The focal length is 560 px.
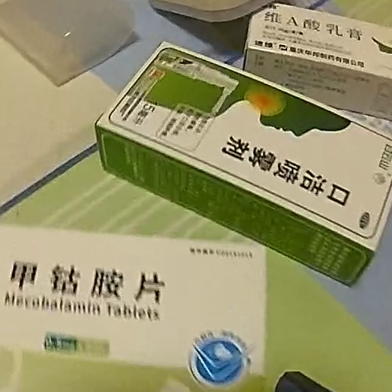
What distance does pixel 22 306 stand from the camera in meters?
0.171

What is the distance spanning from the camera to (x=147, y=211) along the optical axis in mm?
222

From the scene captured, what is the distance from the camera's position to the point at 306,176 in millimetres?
201

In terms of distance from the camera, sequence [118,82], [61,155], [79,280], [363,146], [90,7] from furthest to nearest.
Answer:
[90,7] → [118,82] → [61,155] → [363,146] → [79,280]

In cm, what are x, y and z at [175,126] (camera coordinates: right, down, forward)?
(-0.8, -2.6, 21.1)

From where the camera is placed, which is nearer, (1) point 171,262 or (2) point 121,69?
(1) point 171,262

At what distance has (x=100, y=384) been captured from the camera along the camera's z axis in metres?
0.159

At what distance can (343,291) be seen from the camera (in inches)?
8.28

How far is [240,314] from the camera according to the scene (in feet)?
0.579

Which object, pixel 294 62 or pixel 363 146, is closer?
pixel 363 146

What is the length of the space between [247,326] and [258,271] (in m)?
0.020

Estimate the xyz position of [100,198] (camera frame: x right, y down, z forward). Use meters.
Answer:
(-0.038, 0.001, 0.223)

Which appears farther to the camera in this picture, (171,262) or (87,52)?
(87,52)

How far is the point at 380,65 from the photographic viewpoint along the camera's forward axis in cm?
24.4

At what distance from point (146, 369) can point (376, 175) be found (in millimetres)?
111

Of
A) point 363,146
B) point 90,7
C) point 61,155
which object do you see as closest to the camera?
point 363,146

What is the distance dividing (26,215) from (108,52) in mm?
97

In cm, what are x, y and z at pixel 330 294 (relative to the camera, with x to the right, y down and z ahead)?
(5.2, 3.7, 20.9)

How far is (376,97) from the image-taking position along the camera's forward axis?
252 mm

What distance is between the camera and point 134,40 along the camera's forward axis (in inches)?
10.73

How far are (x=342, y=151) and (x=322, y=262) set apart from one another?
1.66 inches

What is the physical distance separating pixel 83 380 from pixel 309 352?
84 mm
